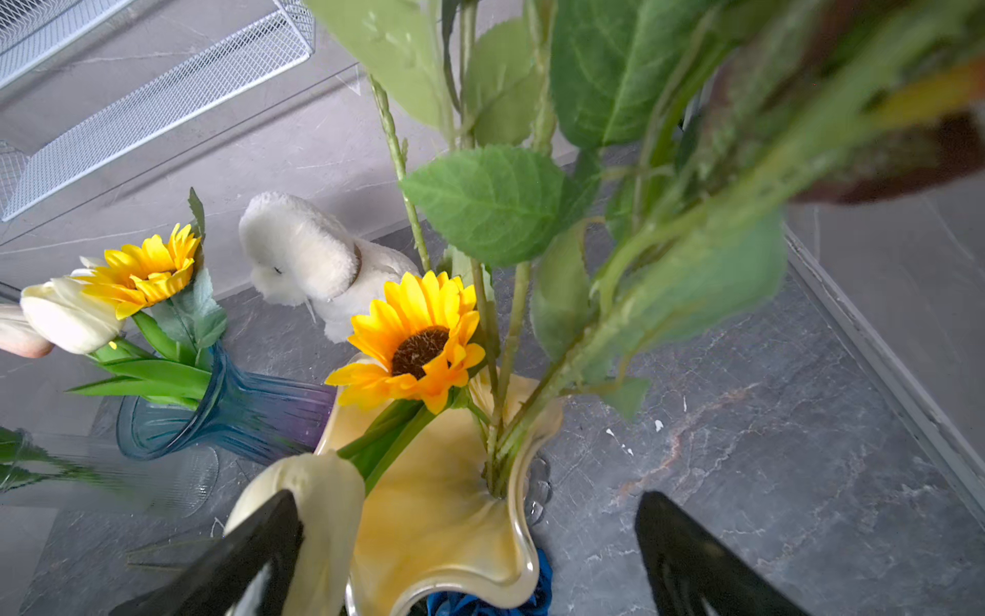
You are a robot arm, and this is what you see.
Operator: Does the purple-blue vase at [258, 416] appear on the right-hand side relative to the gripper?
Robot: no
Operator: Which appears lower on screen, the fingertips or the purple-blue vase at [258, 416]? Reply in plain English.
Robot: In the photo, the fingertips appear lower than the purple-blue vase at [258, 416].
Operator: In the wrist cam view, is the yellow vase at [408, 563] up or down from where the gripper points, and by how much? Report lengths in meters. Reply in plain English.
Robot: 0.090 meters down relative to the gripper axis.
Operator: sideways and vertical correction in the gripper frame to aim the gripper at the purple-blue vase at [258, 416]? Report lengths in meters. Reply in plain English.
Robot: You'd move 0.198 meters to the left and 0.133 meters down.
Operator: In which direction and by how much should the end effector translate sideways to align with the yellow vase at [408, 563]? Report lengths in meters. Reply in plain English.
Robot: It's 0.033 meters to the left.
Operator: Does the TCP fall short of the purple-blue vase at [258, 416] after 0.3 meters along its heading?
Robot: no
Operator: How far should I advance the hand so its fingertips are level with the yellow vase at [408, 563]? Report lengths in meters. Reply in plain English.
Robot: 0.035 meters.
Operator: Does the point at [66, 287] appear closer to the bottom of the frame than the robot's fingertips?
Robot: No.
